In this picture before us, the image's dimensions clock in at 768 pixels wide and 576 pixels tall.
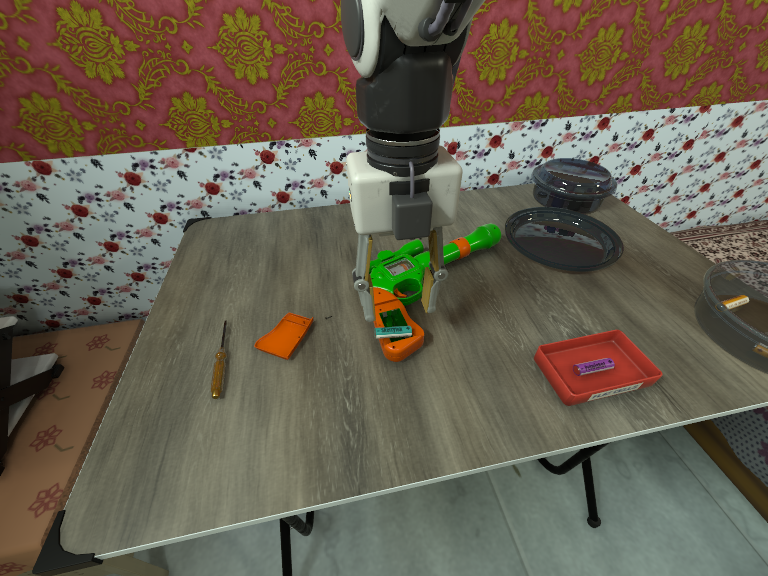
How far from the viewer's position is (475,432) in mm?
380

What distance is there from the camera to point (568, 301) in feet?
1.746

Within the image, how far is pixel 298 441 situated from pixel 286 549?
58.6cm

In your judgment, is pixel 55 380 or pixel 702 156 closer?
pixel 55 380

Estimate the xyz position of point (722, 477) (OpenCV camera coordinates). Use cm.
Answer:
(100.5, 56.3, 99.4)

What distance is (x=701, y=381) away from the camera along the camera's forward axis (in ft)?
1.392

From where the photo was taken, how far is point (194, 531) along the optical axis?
315mm

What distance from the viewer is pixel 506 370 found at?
17.32 inches

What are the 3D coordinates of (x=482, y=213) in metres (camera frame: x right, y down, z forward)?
(0.216, -0.164, 0.736)

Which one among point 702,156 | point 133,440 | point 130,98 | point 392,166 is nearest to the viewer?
point 392,166

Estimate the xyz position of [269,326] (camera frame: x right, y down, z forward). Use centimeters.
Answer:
(-17.1, 5.8, 50.1)

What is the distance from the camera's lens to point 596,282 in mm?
565

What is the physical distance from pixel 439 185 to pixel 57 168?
760mm

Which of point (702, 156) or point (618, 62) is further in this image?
point (702, 156)

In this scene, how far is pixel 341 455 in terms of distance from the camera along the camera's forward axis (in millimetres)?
363

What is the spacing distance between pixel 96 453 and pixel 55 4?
0.636 m

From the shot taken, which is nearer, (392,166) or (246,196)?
(392,166)

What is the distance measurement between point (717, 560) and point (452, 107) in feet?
4.242

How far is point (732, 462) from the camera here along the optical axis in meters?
0.720

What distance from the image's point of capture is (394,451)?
1.200 feet

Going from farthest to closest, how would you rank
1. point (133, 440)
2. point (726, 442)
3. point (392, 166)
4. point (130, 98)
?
point (726, 442) → point (130, 98) → point (133, 440) → point (392, 166)

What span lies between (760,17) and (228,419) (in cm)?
125.2

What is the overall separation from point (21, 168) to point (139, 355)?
0.485 metres
